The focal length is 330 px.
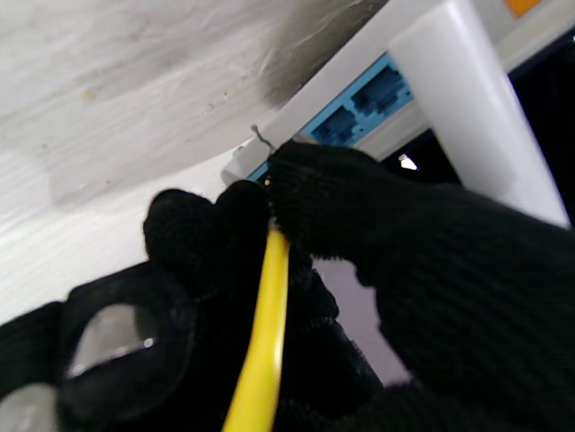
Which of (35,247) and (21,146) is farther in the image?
(35,247)

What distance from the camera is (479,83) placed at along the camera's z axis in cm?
8.8

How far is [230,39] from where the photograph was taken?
10.4 cm

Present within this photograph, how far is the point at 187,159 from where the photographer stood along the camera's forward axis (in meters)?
0.157

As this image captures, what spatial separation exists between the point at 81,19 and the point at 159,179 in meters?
0.094

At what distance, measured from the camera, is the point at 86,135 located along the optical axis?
95 millimetres

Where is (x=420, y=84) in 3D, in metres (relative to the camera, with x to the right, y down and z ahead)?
(0.038, -0.037, 0.095)

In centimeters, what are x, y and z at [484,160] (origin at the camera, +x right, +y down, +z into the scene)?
(5.8, -1.6, 9.8)

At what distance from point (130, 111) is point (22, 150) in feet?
0.101

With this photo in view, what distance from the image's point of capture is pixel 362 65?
10.3cm

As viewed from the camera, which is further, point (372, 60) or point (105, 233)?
point (105, 233)

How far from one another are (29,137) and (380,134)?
10.5 centimetres

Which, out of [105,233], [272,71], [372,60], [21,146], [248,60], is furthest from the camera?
[105,233]

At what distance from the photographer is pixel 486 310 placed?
52 millimetres

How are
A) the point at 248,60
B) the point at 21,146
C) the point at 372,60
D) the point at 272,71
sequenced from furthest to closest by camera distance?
the point at 272,71
the point at 248,60
the point at 372,60
the point at 21,146

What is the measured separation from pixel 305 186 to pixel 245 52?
2.50 inches

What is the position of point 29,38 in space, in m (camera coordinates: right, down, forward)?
(-0.050, -0.034, 0.061)

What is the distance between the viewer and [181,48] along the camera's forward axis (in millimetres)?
92

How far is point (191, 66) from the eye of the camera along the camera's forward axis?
0.102 meters

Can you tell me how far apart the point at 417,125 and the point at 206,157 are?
0.105m

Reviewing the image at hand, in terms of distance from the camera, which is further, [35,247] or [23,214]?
[35,247]

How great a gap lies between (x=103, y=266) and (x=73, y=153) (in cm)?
13.0

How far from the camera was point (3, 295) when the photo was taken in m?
0.142
